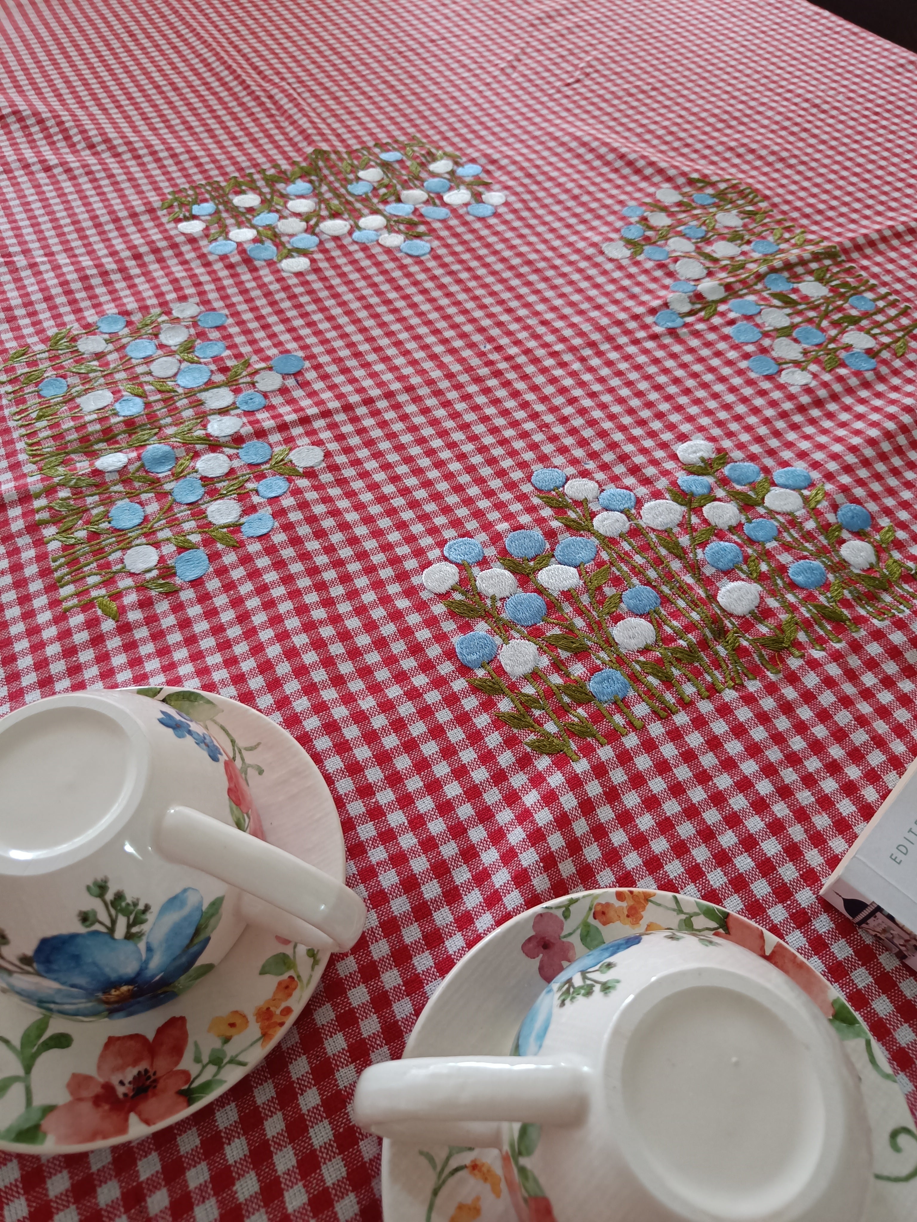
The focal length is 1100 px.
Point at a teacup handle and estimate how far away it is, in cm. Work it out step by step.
Pixel: (468, 1095)
Edges: (353, 1102), (588, 1088)
Size in the image = sqrt((588 - 353)^2 + (1102 - 1088)^2) = 235 px
Physical size: about 5.5 cm
Depth = focal length * physical size / size in the image = 1100 * 5.5 / 235 = 25.7 cm
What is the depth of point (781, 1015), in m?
0.260
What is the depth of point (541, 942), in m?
0.322
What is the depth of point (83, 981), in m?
0.287
